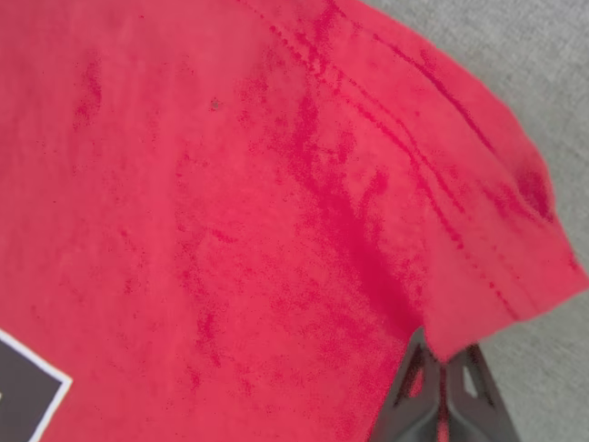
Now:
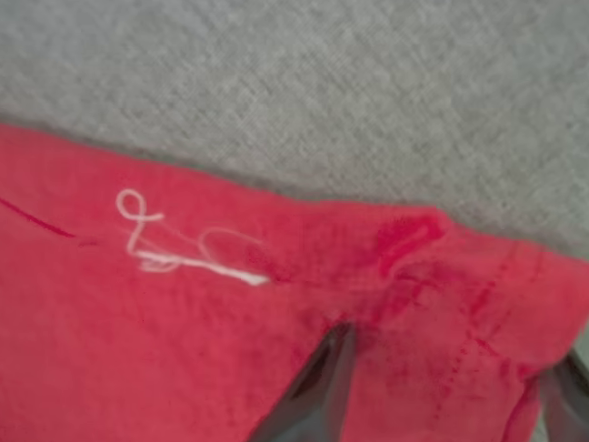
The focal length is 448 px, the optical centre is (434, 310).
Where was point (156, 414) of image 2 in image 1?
out of view
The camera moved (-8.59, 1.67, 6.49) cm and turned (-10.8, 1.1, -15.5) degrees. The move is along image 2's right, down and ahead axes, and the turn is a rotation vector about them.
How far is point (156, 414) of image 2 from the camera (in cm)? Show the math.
Same point in image 1: out of view, so can't triangulate
Depth by eye: about 11.0 cm
